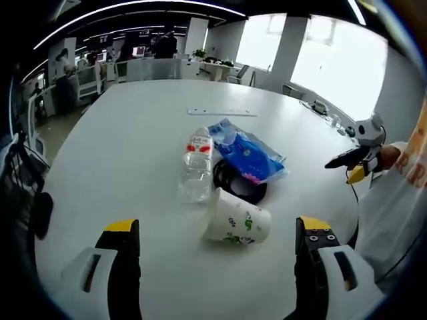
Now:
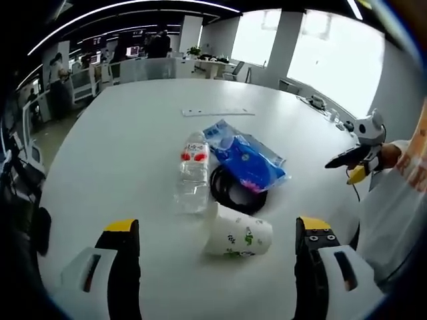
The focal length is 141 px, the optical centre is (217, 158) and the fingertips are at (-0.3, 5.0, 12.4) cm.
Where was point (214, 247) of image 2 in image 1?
[215, 231]
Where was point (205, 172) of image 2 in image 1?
[209, 162]
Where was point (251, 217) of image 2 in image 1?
[251, 204]
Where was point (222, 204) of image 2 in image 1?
[224, 189]
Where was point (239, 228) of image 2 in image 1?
[240, 212]
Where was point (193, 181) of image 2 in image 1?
[197, 169]
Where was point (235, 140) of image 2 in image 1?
[238, 136]
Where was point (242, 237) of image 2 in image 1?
[242, 221]
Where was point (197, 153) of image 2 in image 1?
[202, 145]
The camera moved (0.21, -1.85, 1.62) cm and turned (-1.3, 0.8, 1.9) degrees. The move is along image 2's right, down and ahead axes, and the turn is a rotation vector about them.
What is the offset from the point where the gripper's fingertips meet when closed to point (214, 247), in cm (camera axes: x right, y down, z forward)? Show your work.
Match in image 1: (215, 231)
Lens distortion: too large to triangulate
Depth by eye ≈ 13.4 cm
Right of the camera ≈ -0.4 cm
Down from the camera ≈ 9.8 cm
Offset = (right, down, depth) − fingertips = (-0.4, 9.8, 13.4) − (-0.3, 5.0, 12.4) = (-0.1, 4.8, 1.0) cm
Would the fingertips close on that exact spot? no
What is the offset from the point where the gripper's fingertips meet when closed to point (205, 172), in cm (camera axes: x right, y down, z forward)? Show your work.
Match in image 1: (209, 162)
Lens distortion: small
Without the rotation = (209, 162) rotated by (1.3, -0.8, -1.9) degrees = (207, 159)
Shift in y = 159 − 172 = -13 px
Pixels from centre = 159 − 158 = 1 px
Depth = (focal length × move down − pixels from centre × move ahead) ÷ shift = (141 × (-1.85) − 1 × 1.62) ÷ (-13) = (-260.85 − 1.62) ÷ (-13) = -262.47 ÷ (-13) = 20.2 cm
Right of the camera = (x − centre x) × depth ÷ focal length = (205 − 217) × 20.2 ÷ 141 = -1.7 cm
Down from the camera = (y − centre y) × depth ÷ focal length = (172 − 158) × 20.2 ÷ 141 = 2.0 cm
Offset = (right, down, depth) − fingertips = (-1.7, 2.0, 20.2) − (-0.3, 5.0, 12.4) = (-1.4, -3.0, 7.8) cm
Would the fingertips close on that exact spot? no
